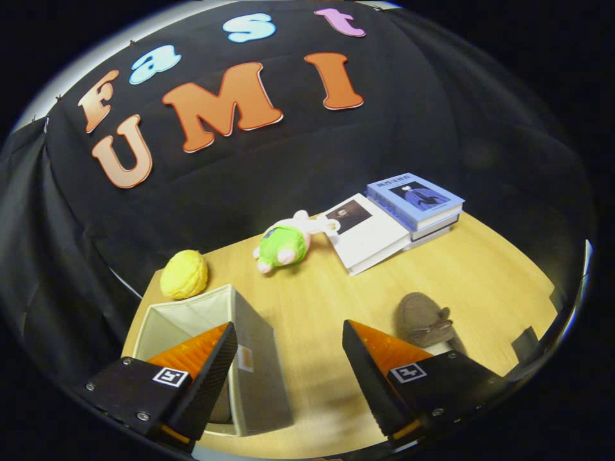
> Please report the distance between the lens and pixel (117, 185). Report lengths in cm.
56.4
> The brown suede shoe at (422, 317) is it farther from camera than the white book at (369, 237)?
no
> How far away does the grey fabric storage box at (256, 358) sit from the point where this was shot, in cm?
22.4
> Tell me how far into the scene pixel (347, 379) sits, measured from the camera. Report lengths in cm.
24.1
